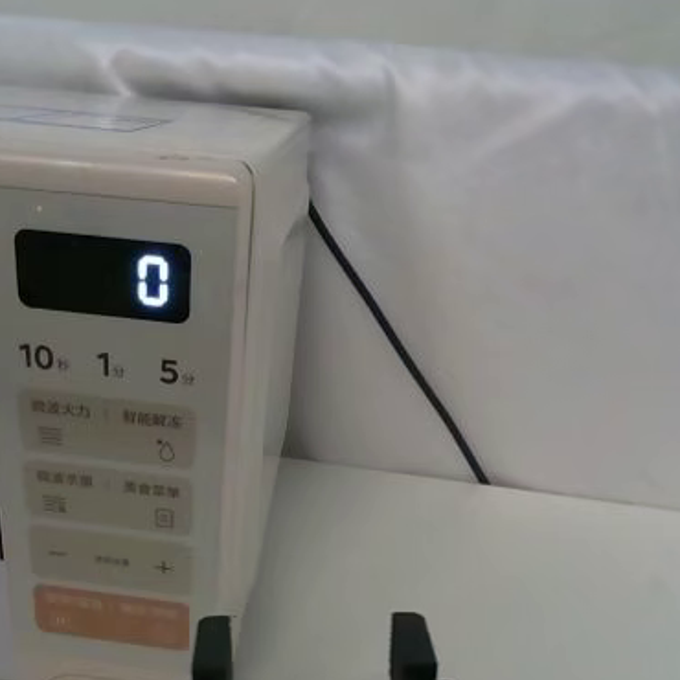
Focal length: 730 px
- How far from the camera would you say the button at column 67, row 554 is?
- Approximately 10.4in.
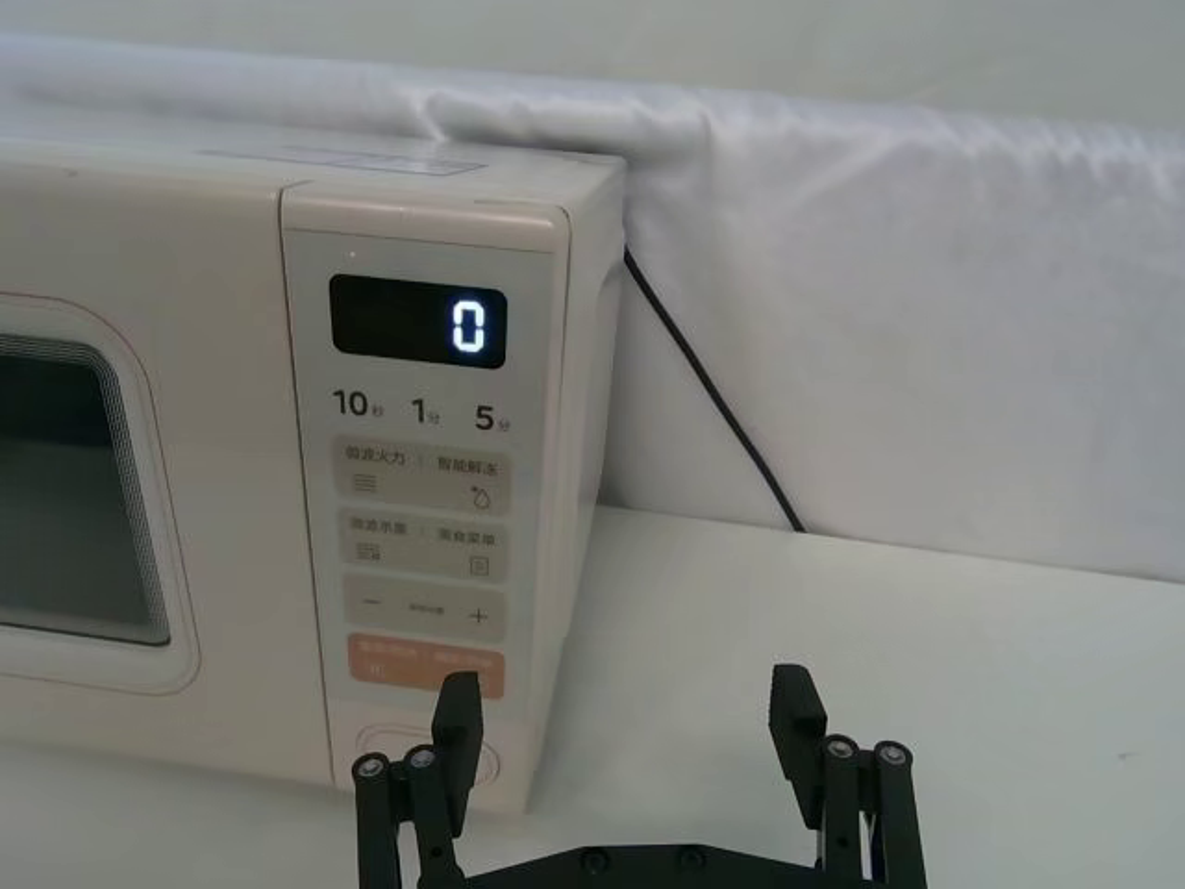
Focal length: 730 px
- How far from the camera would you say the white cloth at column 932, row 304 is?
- Approximately 18.7in.
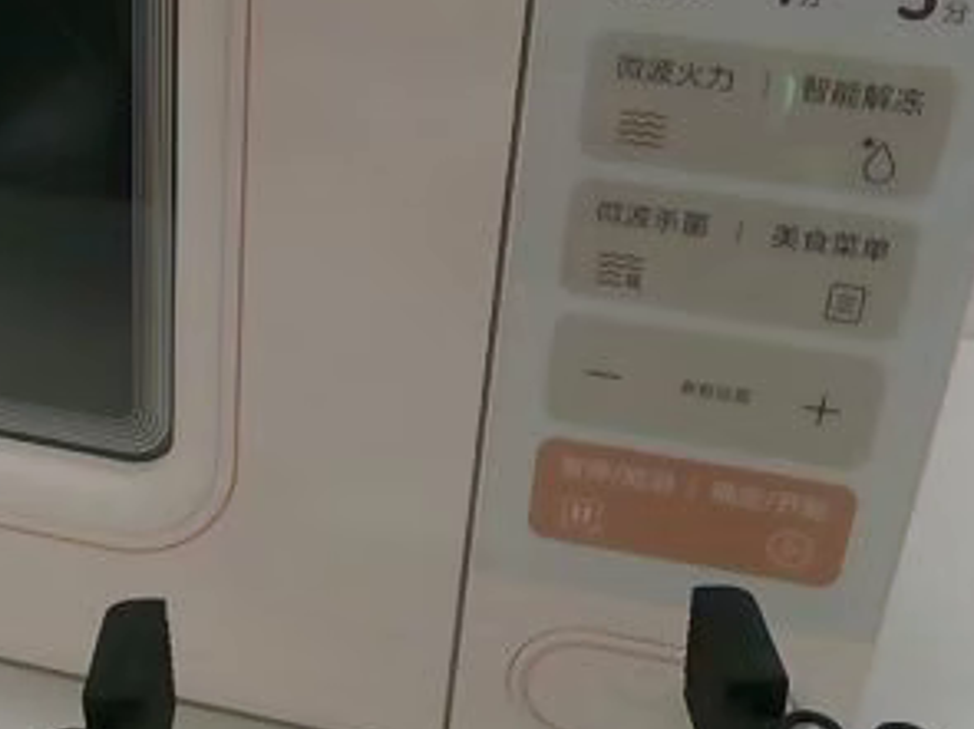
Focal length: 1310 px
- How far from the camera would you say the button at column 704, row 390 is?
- Approximately 9.5in.
